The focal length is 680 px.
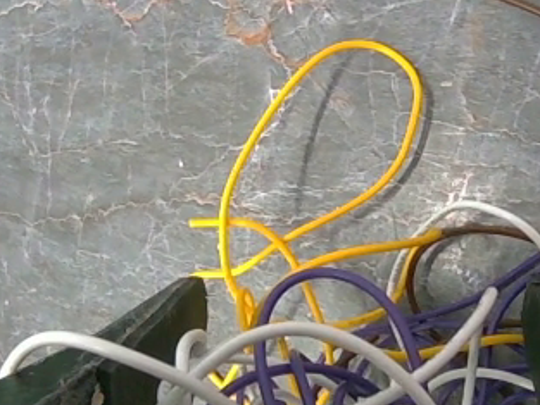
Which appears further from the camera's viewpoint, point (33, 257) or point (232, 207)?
point (33, 257)

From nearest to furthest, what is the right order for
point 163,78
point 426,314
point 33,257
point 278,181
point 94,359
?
point 94,359, point 426,314, point 278,181, point 163,78, point 33,257

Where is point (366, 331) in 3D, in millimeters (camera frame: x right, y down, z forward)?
(25, 34, 175)

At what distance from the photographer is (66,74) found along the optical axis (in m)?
0.242

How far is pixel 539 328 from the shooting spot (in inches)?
5.18

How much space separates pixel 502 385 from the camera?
0.155m

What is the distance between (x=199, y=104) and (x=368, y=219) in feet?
0.217

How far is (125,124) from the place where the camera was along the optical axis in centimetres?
22.6

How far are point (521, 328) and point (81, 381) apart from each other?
0.322 ft

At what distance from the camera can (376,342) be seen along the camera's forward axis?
174 mm

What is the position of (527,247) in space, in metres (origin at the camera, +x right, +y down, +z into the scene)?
(0.061, 0.011, 0.155)

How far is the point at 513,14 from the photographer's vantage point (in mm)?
158

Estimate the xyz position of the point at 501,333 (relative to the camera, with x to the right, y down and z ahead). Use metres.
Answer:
(0.055, 0.032, 0.156)

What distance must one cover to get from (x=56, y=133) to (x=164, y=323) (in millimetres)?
137

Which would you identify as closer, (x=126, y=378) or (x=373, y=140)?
(x=126, y=378)

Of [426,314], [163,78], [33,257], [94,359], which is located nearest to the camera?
[94,359]

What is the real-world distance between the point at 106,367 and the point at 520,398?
0.100 metres

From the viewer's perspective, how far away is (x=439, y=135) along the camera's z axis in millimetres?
168

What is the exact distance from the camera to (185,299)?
5.57 inches

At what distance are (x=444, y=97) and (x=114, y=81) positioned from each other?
113 millimetres

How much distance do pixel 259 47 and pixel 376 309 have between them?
0.082 m

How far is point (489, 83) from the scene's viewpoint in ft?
0.527

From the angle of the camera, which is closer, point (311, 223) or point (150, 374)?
point (150, 374)
